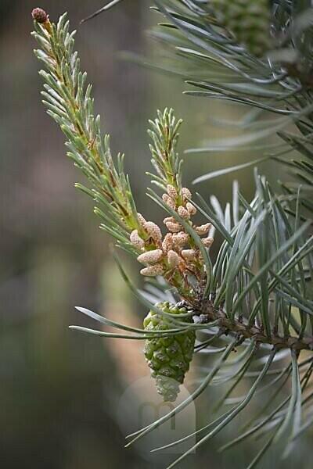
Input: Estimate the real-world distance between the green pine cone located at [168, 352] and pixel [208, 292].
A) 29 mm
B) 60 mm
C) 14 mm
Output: A
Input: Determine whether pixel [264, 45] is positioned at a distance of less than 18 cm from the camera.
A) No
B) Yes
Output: A
